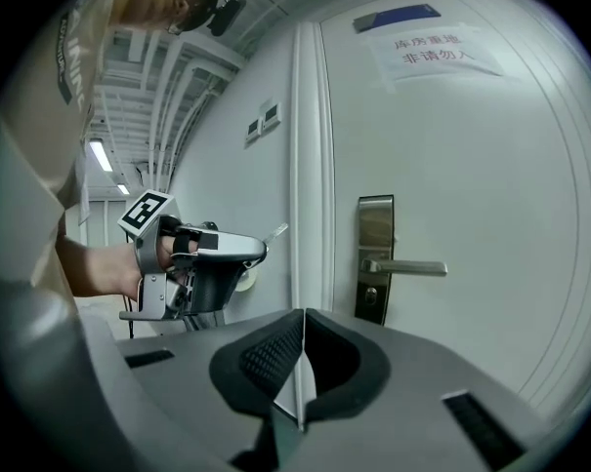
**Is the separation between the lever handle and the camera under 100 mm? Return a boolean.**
false

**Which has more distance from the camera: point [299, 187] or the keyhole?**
Point [299, 187] sits farther back.

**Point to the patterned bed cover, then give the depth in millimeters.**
I'd need a view that shows the patterned bed cover, and this one doesn't.

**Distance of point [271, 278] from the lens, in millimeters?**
Point [271, 278] sits about 486 mm away.

